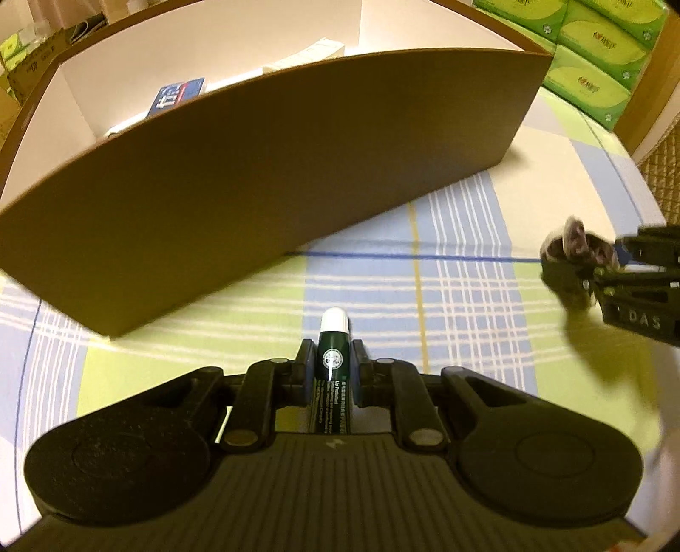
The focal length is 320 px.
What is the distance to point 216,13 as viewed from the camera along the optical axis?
0.22m

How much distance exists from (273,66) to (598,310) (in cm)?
33.3

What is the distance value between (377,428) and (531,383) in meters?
0.10

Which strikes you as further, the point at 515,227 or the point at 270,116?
the point at 515,227

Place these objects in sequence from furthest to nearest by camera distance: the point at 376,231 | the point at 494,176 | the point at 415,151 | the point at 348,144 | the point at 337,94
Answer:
the point at 494,176 → the point at 376,231 → the point at 415,151 → the point at 348,144 → the point at 337,94

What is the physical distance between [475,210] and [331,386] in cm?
17.3

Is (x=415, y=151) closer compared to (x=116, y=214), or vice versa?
(x=116, y=214)

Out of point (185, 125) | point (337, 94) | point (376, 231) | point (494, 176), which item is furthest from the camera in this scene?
point (494, 176)

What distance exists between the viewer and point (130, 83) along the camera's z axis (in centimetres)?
23.0

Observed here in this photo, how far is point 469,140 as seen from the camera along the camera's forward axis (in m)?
0.19

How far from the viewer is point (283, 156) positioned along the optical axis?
0.415 feet

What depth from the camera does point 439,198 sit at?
0.730 feet

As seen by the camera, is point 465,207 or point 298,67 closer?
point 298,67

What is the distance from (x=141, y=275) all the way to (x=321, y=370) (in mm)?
99

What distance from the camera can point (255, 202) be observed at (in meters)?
0.14

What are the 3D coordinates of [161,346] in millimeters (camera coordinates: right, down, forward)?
(-105, 46, 168)

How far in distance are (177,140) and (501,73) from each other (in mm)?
172

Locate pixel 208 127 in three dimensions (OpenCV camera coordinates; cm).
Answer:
(-4.4, -4.9, 9.6)

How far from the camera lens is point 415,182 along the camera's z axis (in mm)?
201

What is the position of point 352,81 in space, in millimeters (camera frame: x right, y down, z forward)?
(7, -74, 109)

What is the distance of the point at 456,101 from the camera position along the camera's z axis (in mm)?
146

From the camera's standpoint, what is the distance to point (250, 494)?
4.5 cm

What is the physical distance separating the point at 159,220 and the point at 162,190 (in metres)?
0.02
